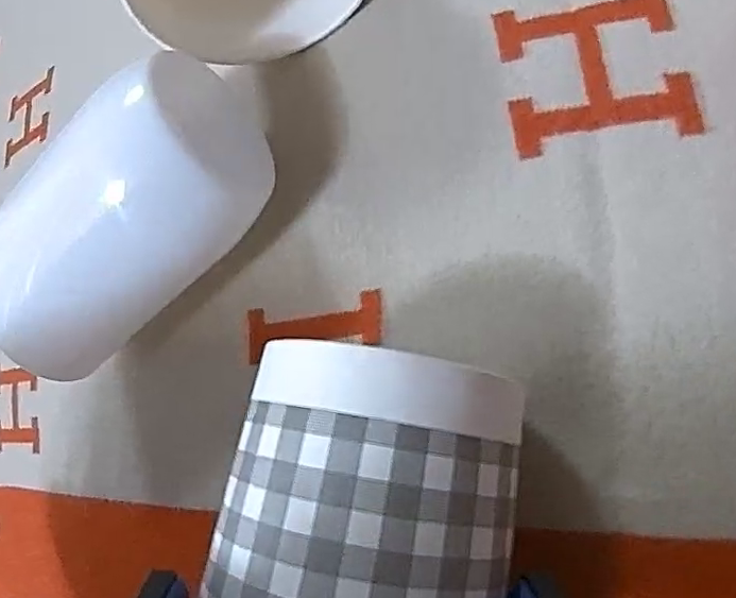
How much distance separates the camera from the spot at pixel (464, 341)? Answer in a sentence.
Relative to the camera, the spot at pixel (464, 341) sits at a depth of 15.0 cm.

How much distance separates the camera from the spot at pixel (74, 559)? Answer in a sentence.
Relative to the camera, the spot at pixel (74, 559) sits at a depth of 22.5 cm.

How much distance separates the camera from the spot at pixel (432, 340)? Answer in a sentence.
Relative to the camera, the spot at pixel (432, 340) sits at a depth of 15.5 cm.

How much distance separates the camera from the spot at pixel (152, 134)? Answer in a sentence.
Relative to the camera, the spot at pixel (152, 134) sits at a depth of 14.8 cm.

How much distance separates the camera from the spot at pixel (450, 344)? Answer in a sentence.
Relative to the camera, the spot at pixel (450, 344) sits at a depth of 15.2 cm.

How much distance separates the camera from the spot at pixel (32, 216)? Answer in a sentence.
Relative to the camera, the spot at pixel (32, 216) sits at a depth of 16.5 cm.

